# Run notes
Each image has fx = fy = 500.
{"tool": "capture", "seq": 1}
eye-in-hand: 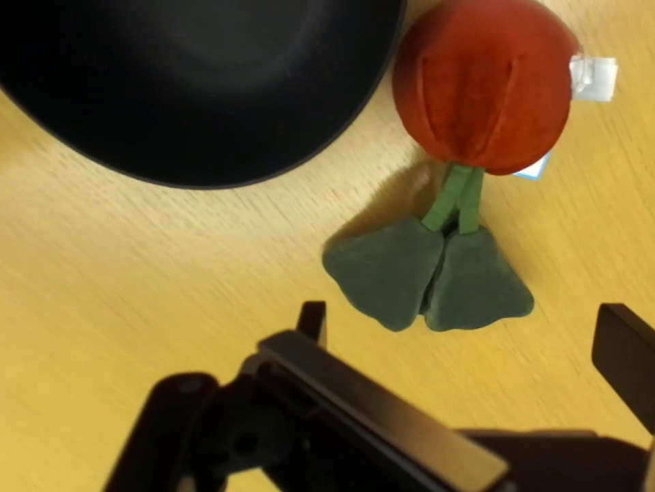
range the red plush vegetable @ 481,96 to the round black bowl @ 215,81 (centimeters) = 13.8
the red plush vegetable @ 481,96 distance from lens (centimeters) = 20.4
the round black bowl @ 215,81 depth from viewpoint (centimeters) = 26.6
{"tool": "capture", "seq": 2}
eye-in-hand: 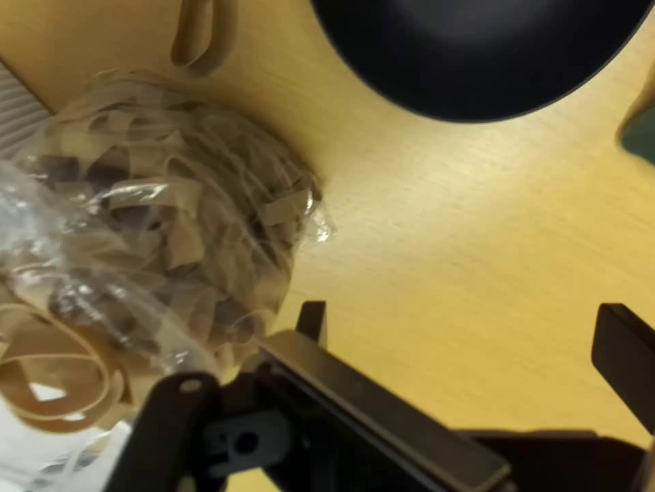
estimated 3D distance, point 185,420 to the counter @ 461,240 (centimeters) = 31.6
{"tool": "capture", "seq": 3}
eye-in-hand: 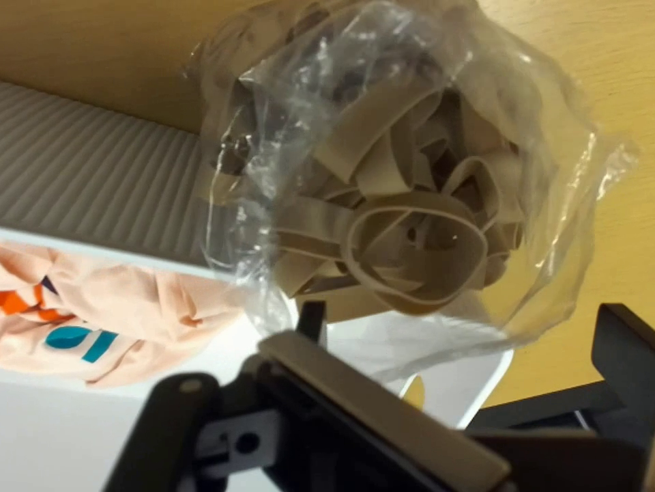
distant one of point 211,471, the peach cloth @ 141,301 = peach cloth @ 141,301
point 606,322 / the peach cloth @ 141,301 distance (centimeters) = 28.9
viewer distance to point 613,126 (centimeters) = 36.1
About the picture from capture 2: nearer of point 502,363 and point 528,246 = point 528,246
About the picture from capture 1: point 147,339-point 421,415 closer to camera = point 421,415
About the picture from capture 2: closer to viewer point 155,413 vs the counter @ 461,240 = point 155,413
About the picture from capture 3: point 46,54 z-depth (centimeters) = 31.5
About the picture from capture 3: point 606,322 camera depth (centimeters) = 14.8
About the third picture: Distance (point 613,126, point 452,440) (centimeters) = 36.3
